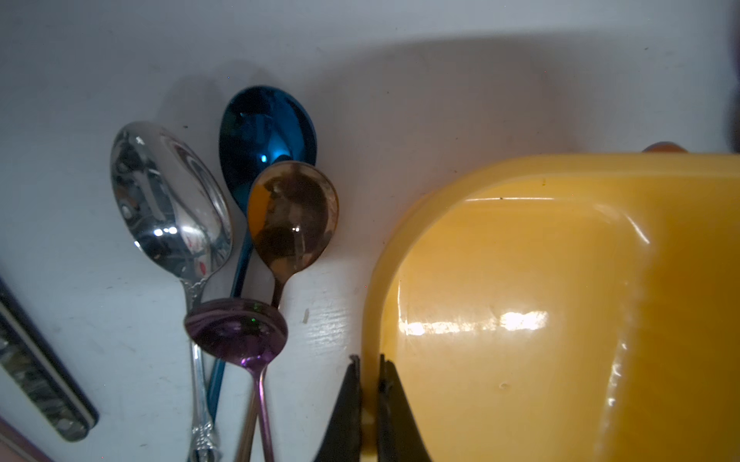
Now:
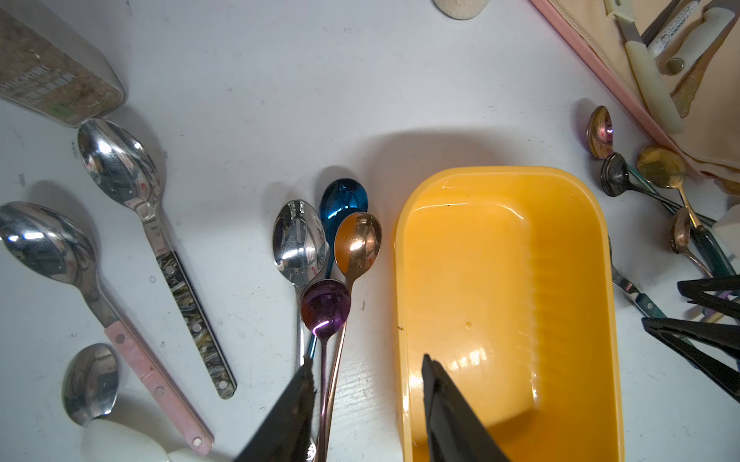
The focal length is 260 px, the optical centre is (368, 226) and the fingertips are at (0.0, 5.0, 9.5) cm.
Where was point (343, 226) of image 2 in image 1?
[258, 190]
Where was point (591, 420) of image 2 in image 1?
out of view
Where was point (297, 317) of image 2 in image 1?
[189, 335]
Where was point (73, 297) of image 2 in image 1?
out of view
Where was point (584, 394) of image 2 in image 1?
out of view
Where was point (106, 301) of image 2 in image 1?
out of view
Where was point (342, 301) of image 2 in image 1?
[267, 332]
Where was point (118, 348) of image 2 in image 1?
out of view
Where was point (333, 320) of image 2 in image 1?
[253, 357]
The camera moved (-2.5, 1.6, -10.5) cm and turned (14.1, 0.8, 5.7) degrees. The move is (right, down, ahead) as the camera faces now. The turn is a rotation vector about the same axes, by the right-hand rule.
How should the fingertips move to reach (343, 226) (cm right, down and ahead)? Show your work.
In image 1: (258, 190)
Lens distortion: small
Corrected for the turn = (258, 190) rotated by (-14.1, -0.8, -5.7) degrees = (254, 266)
Disparity in x = 254 − 343 = -89 px
Pixels from centre = 254 − 368 = -114 px
Depth = (focal length × move right − pixels from centre × move ahead) / disparity = (260 × (-2.5) − (-114) × (-10.5)) / (-89) = (-650 − 1197) / (-89) = -1847 / (-89) = 20.8 cm
Right of the camera = (x − centre x) × depth / focal length = (343 − 368) × 20.8 / 260 = -2.0 cm
Down from the camera = (y − centre y) × depth / focal length = (226 − 226) × 20.8 / 260 = 0.0 cm
From the fingertips = (right, down, depth) − fingertips = (-2.0, 0.0, 20.8) − (0.0, 5.0, 9.5) = (-2.0, -5.0, 11.3) cm
Would the fingertips close on that exact spot? no
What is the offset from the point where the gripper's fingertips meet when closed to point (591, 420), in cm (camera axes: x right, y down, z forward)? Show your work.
In image 1: out of view, so can't triangulate
Depth ≈ 20.7 cm
Right of the camera ≈ 17.9 cm
Down from the camera ≈ 14.5 cm
From the fingertips = (right, down, depth) − fingertips = (17.9, 14.5, 20.7) − (0.0, 5.0, 9.5) = (17.9, 9.5, 11.2) cm
Would the fingertips close on that exact spot? no
